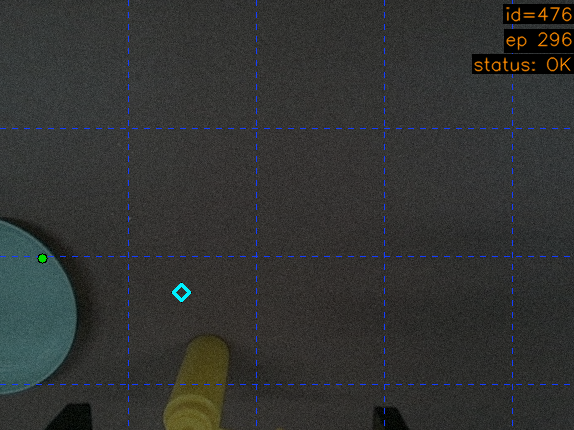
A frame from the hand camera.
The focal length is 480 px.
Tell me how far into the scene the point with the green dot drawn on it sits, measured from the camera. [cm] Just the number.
49.7
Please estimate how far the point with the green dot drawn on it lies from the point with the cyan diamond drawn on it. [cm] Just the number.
15.1
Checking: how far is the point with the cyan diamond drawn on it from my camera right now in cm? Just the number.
51.3
